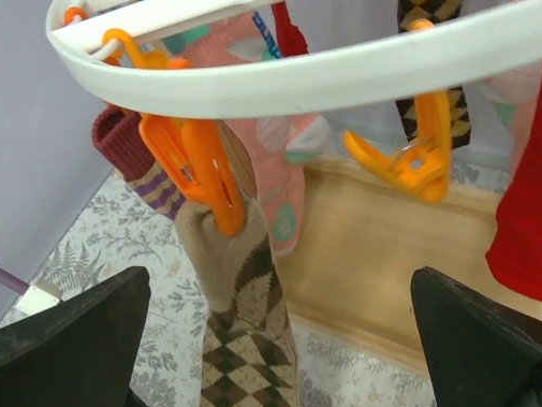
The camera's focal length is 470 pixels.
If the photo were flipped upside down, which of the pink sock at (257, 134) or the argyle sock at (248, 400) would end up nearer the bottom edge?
The pink sock.
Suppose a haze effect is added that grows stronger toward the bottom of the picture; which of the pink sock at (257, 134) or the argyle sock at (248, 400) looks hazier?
The argyle sock.
